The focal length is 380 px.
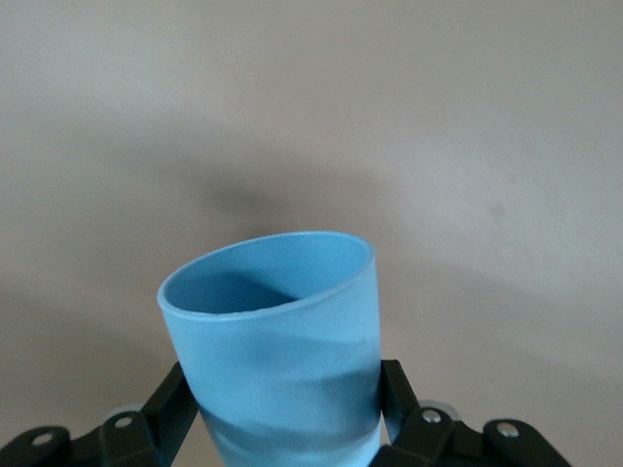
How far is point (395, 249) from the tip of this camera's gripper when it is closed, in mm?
135

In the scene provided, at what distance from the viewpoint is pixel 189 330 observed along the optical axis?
0.12 m

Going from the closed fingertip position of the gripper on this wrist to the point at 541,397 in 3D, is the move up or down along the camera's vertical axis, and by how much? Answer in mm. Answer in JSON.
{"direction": "down", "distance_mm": 58}

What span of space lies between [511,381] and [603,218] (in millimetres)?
129

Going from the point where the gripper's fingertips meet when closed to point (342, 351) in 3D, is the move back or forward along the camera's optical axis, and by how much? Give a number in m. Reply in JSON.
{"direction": "back", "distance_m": 0.044}

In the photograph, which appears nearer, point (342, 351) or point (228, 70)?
point (342, 351)

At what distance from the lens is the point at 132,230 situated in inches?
11.58

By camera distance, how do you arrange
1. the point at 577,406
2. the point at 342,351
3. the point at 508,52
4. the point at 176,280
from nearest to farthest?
the point at 342,351
the point at 176,280
the point at 508,52
the point at 577,406

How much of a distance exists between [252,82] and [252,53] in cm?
2.0

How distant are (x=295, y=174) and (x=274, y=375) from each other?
179 millimetres

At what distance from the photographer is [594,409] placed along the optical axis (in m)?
0.27

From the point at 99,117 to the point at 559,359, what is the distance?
382 millimetres

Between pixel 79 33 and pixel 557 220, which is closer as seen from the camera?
pixel 557 220

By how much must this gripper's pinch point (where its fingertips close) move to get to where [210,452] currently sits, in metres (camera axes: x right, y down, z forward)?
(-0.075, 0.121, 0.146)

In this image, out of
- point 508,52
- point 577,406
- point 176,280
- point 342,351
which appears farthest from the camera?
point 577,406

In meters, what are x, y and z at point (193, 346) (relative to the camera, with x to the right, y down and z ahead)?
(-0.038, 0.035, 0.118)

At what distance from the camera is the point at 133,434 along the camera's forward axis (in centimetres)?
10.3

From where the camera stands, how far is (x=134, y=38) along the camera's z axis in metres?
0.27

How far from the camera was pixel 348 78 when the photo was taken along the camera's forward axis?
25.7cm

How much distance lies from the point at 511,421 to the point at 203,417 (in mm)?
101

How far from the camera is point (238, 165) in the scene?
0.905 feet

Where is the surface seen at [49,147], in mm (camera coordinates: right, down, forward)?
(-209, -69, 294)

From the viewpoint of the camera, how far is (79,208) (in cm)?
29.8

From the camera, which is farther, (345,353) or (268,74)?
(268,74)

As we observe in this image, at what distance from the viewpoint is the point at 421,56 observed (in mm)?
249

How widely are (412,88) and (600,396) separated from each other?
0.25 m

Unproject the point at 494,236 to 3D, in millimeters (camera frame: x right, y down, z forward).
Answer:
(125, 1, 259)
